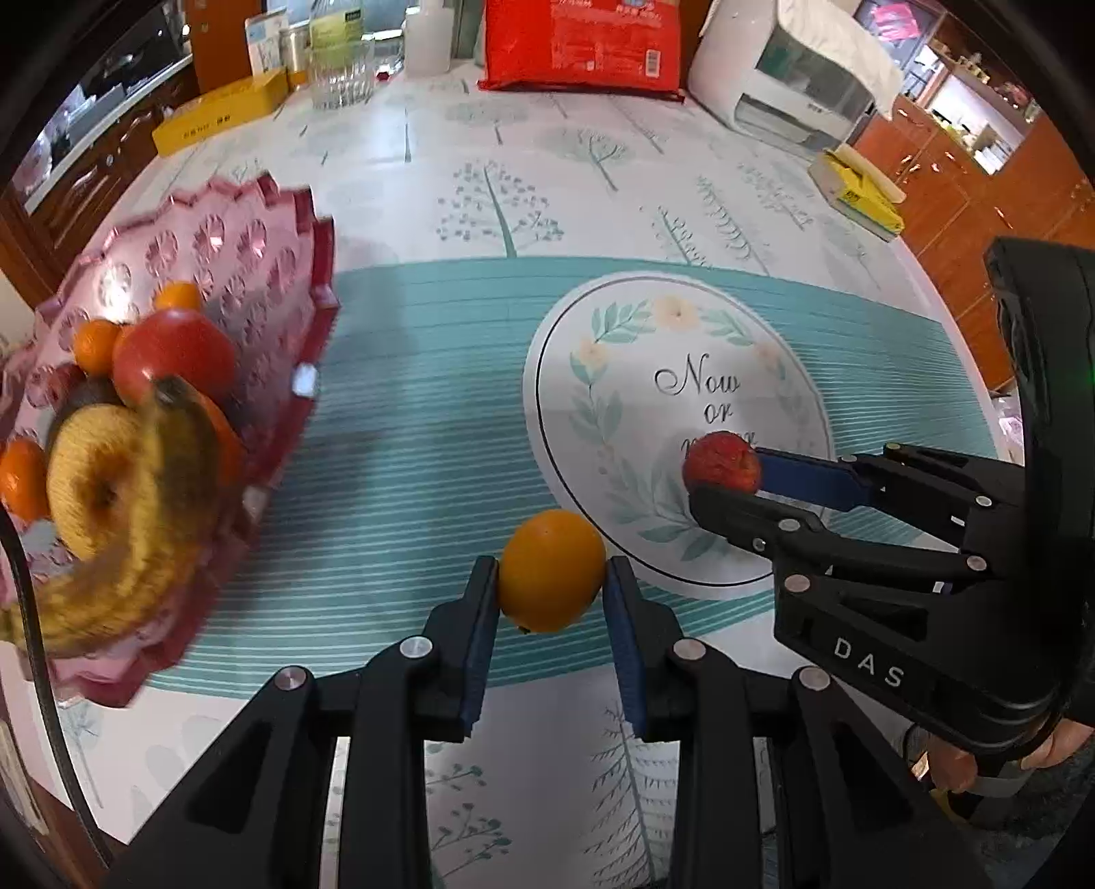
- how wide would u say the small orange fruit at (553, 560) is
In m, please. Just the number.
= 0.029
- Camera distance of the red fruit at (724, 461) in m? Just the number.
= 0.153
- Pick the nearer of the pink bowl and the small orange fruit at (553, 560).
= small orange fruit
